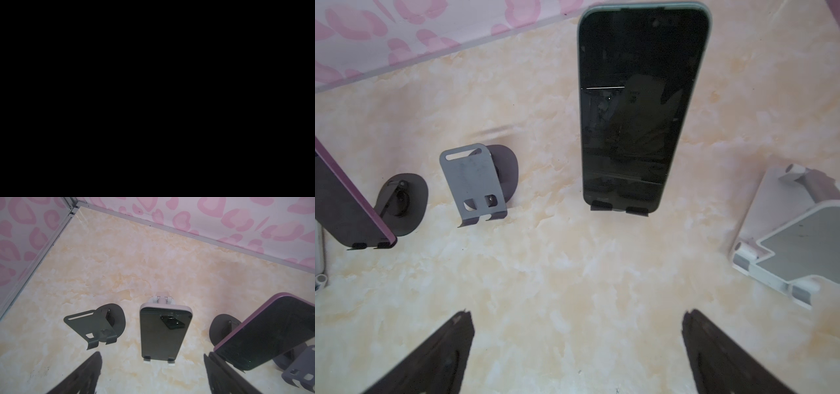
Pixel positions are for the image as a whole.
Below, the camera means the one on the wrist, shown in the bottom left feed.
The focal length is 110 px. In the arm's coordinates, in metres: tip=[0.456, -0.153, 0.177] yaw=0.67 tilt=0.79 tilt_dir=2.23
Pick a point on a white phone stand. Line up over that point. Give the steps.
White phone stand: at (162, 299)
Going straight down, the gripper lands at: (151, 346)
Error right in the picture ≈ 0.024 m
Error up in the picture ≈ 0.091 m
Picture right, in the arm's axes = (cos(yaw), sin(yaw)) = (cos(0.67), sin(0.67)) = (0.784, 0.621)
Picture up, in the arm's axes = (-sin(yaw), cos(yaw)) = (-0.621, 0.784)
Move = error right × picture right + error up × picture up = 0.024 × (0.784, 0.621) + 0.091 × (-0.621, 0.784) = (-0.038, 0.086) m
Target = tip + move = (0.456, -0.153) + (-0.038, 0.086) = (0.418, -0.067) m
Distance to move = √((-0.038)² + 0.086²) = 0.094 m
Lined up already (within 0.02 m)? 0.094 ≥ 0.02, so no
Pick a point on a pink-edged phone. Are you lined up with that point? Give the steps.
Pink-edged phone: at (164, 333)
Going straight down, the gripper lands at: (151, 346)
Error right in the picture ≈ 0.020 m
Error up in the picture ≈ 0.021 m
Picture right, in the arm's axes = (cos(yaw), sin(yaw)) = (cos(0.67), sin(0.67)) = (0.784, 0.621)
Picture up, in the arm's axes = (-sin(yaw), cos(yaw)) = (-0.621, 0.784)
Move = error right × picture right + error up × picture up = 0.020 × (0.784, 0.621) + 0.021 × (-0.621, 0.784) = (0.003, 0.029) m
Target = tip + move = (0.456, -0.153) + (0.003, 0.029) = (0.459, -0.124) m
Distance to move = √(0.003² + 0.029²) = 0.029 m
Lined up (within 0.02 m)? 0.029 ≥ 0.02, so no
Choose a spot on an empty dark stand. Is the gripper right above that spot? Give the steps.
Empty dark stand: at (97, 328)
Going straight down, the gripper lands at: (151, 346)
Error right in the picture ≈ -0.097 m
Error up in the picture ≈ 0.030 m
Picture right, in the arm's axes = (cos(yaw), sin(yaw)) = (cos(0.67), sin(0.67)) = (0.784, 0.621)
Picture up, in the arm's axes = (-sin(yaw), cos(yaw)) = (-0.621, 0.784)
Move = error right × picture right + error up × picture up = -0.097 × (0.784, 0.621) + 0.030 × (-0.621, 0.784) = (-0.095, -0.037) m
Target = tip + move = (0.456, -0.153) + (-0.095, -0.037) = (0.361, -0.190) m
Distance to move = √((-0.095)² + (-0.037)²) = 0.102 m
Lined up (within 0.02 m)? 0.102 ≥ 0.02, so no
